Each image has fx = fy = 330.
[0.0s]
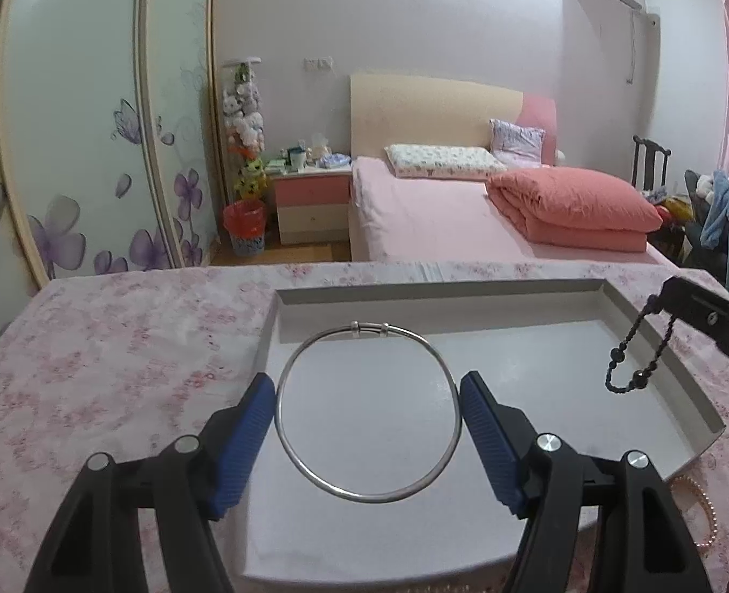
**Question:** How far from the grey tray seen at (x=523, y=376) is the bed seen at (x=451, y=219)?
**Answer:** Around 111 centimetres

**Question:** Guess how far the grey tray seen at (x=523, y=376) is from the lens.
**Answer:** Around 22 centimetres

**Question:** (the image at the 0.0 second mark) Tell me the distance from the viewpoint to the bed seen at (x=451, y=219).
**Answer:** Around 125 centimetres

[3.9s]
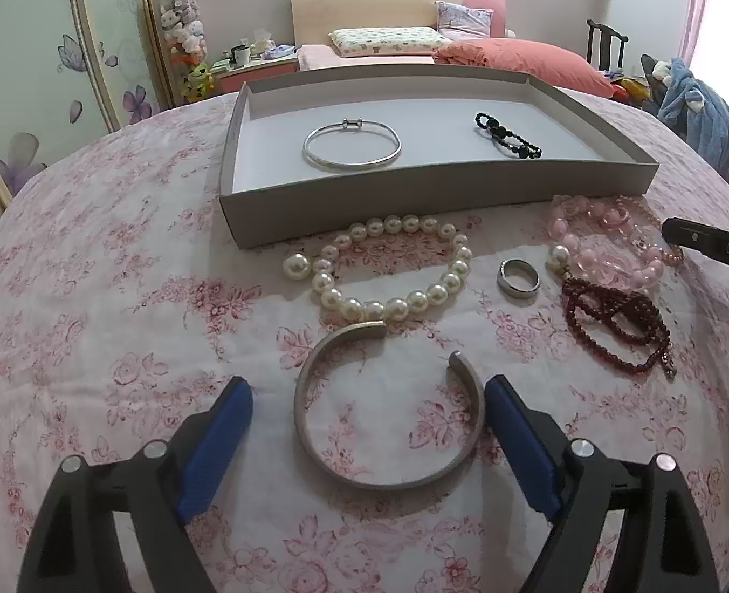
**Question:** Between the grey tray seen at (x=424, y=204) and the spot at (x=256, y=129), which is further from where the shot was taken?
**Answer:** The spot at (x=256, y=129)

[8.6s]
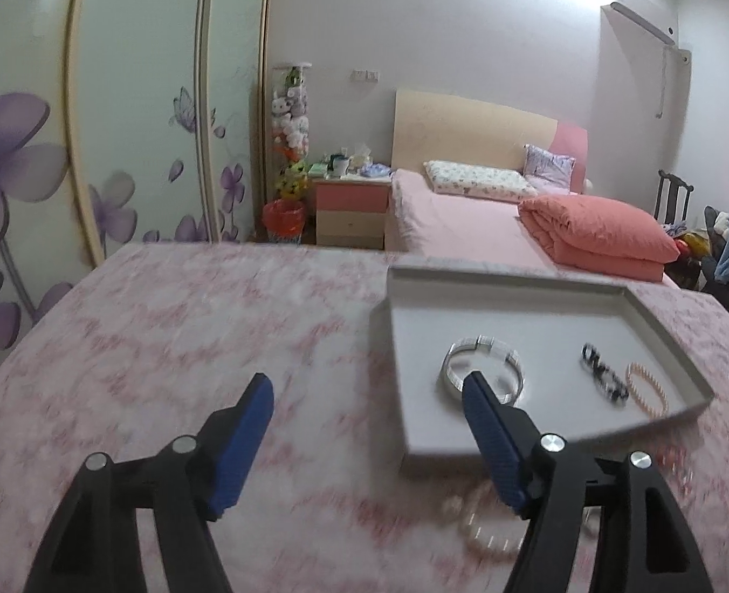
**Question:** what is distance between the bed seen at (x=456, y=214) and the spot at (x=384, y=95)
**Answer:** Around 105 centimetres

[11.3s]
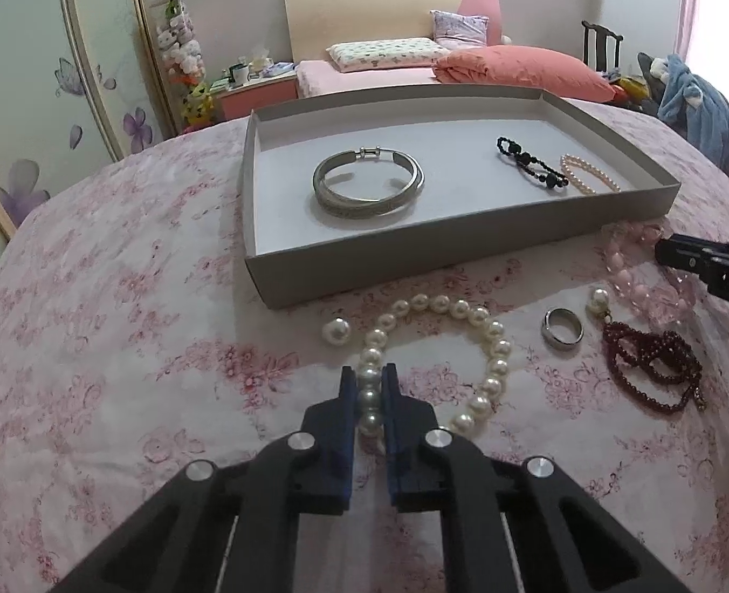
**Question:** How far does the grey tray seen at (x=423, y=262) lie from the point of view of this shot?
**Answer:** Around 15 centimetres

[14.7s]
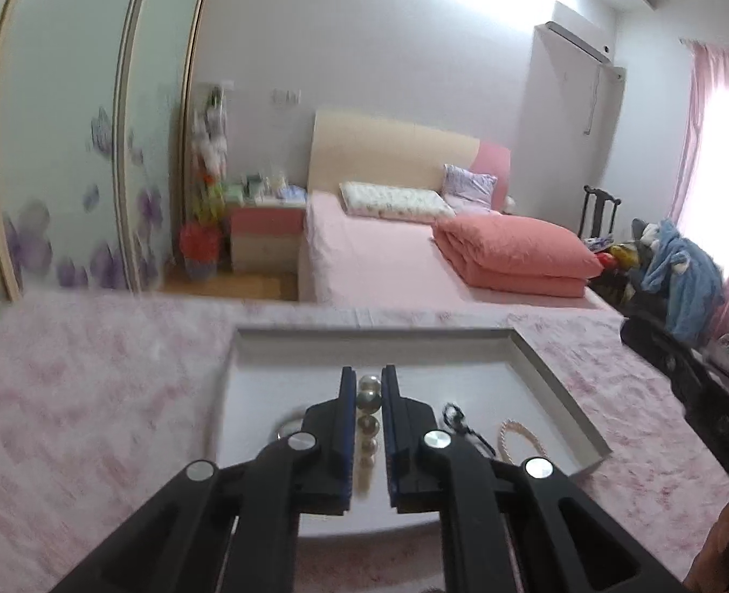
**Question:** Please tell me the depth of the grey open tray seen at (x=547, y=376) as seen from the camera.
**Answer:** Around 32 centimetres

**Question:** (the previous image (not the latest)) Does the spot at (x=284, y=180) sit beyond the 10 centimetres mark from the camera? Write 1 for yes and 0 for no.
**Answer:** 1

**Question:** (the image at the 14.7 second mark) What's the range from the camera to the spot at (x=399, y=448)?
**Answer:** Around 8 centimetres

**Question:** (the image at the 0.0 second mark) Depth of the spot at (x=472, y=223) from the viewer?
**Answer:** Around 122 centimetres

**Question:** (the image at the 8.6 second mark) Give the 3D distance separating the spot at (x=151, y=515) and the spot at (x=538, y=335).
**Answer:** Around 36 centimetres

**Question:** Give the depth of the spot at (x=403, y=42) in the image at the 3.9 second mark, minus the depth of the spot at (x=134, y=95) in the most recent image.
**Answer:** 37 centimetres

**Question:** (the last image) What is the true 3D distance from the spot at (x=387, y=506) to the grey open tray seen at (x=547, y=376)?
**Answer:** Around 23 centimetres

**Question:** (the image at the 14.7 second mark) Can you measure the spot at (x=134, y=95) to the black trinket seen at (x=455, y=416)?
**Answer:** Around 170 centimetres

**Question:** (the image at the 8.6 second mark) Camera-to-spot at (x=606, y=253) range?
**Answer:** Around 106 centimetres

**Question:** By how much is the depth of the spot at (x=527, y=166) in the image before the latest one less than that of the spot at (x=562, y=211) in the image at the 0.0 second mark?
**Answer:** 78 centimetres

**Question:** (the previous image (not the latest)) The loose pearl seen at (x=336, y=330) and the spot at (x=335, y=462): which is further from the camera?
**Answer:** The loose pearl seen at (x=336, y=330)

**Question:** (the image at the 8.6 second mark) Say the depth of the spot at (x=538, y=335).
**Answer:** Around 30 centimetres

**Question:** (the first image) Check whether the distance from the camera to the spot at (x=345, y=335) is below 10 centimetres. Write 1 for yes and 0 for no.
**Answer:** 0

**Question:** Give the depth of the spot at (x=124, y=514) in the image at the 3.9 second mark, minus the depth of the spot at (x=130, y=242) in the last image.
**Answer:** -119 centimetres

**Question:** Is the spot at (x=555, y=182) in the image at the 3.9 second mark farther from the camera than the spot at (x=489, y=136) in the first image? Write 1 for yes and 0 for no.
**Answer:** 0

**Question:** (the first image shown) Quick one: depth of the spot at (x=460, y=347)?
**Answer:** Around 25 centimetres

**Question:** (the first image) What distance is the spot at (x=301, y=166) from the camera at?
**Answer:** Around 182 centimetres

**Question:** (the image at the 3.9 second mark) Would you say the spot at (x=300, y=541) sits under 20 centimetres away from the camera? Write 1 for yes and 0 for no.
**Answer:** 1

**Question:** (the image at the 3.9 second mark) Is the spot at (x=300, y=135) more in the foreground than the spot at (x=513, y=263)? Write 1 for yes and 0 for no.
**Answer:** 0

